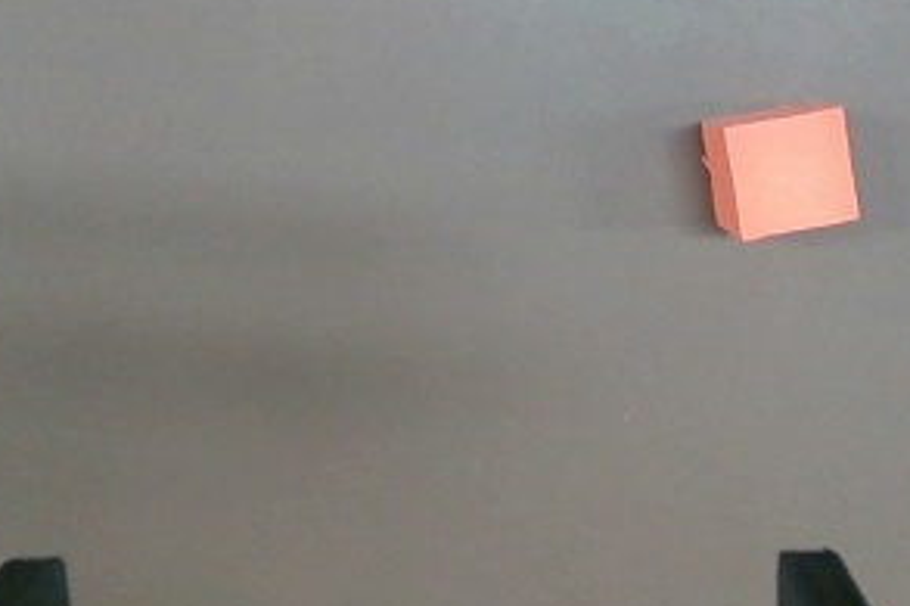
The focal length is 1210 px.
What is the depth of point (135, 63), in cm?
65.1
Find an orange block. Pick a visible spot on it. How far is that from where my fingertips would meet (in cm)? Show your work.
Where the fingertips would meet: pixel (427, 570), depth ≈ 16.4 cm
Orange block: pixel (781, 166), depth ≈ 60.5 cm
Forward = object depth - fingertip depth = 60.5 - 16.4 = 44.1 cm
Right of the fingertips ≈ 14.9 cm
Down from the fingertips ≈ -4.3 cm
Distance = √(forward² + right² + down²) = √(44.1² + 14.9² + (-4.3)²) = 46.7 cm
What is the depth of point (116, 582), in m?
0.674
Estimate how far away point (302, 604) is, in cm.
67.8
